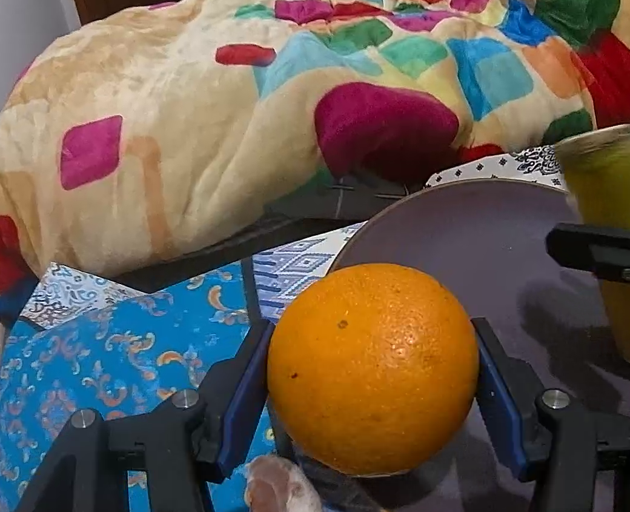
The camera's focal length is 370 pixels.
**Question:** Which lies at the greater depth: the dark purple plate located at column 468, row 234 or the bunched colourful blanket located at column 311, row 83?
**Answer:** The bunched colourful blanket.

**Question:** i need the depth for point column 550, row 421
**Answer:** 6.2 centimetres.

**Question:** Which one is more distant from the lens: point column 238, row 299 or point column 336, row 132?
**Answer:** Point column 336, row 132.

**Question:** how far away is the bunched colourful blanket located at column 311, row 83 from the dark purple plate located at column 468, row 234
**Answer:** 22.7 centimetres.

**Question:** Say whether point column 278, row 304 sits closer to the lens than point column 281, row 220 does.
**Answer:** Yes.

**Question:** Could you tell me how far apart point column 183, row 423 and point column 455, row 69 really are?
**Answer:** 45.6 centimetres.

**Question:** Which is the far one, point column 183, row 423 or point column 455, row 69?
**Answer:** Point column 455, row 69.

